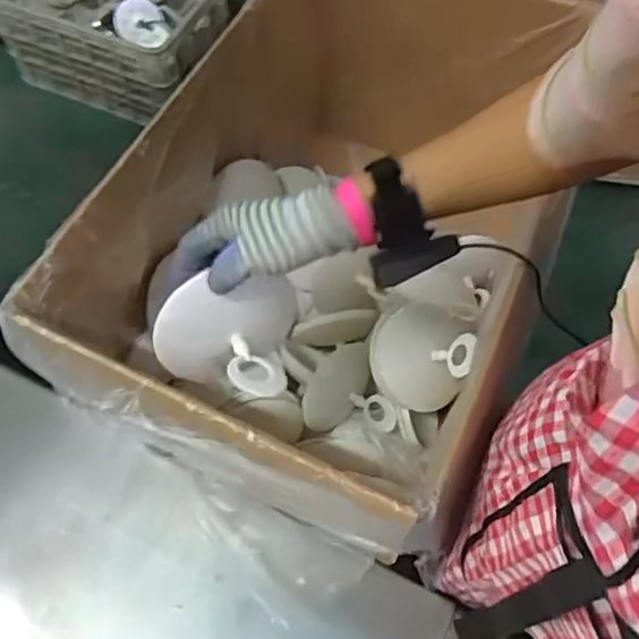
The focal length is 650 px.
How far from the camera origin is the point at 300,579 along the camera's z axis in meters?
0.572

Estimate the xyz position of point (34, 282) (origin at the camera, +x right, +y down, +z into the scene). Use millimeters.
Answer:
(-243, -34, 567)

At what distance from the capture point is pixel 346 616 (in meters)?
0.601

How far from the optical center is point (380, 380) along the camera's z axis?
29.42 inches

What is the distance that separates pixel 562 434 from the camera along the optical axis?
42.1 centimetres

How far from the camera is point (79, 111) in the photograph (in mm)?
1702

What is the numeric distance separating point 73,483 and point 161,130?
1.201ft

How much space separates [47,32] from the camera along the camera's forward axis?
1.494m

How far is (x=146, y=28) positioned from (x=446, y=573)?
142.3 cm

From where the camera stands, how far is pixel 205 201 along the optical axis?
79.0cm

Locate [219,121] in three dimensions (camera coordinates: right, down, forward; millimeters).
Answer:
(-122, -246, 790)

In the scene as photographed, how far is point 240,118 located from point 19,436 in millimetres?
466

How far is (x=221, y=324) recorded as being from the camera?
54.2 cm

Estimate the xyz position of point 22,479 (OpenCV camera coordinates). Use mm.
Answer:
(-293, 156, 667)

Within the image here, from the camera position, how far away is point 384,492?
49.5 cm
